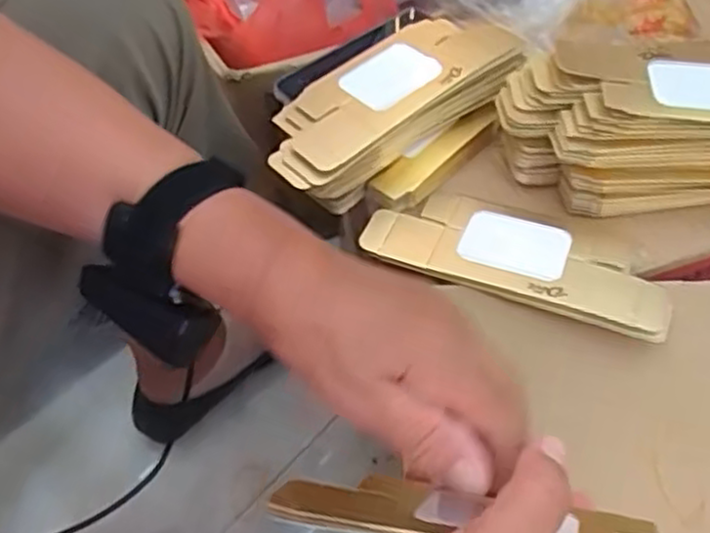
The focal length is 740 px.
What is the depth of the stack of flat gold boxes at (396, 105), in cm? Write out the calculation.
Edge pixels: (290, 185), (498, 28)
Physical span: about 20.1 cm
Span in pixels = sqrt((498 - 290)^2 + (185 - 28)^2) = 261 px
Depth = focal length * physical span / span in pixels = 740 * 20.1 / 261 = 57.0 cm
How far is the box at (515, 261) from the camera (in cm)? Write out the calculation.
Edge pixels: (369, 218), (672, 309)
Physical span: about 21.9 cm
Span in pixels = sqrt((672 - 369)^2 + (309 - 218)^2) = 316 px
Depth = focal length * physical span / span in pixels = 740 * 21.9 / 316 = 51.3 cm
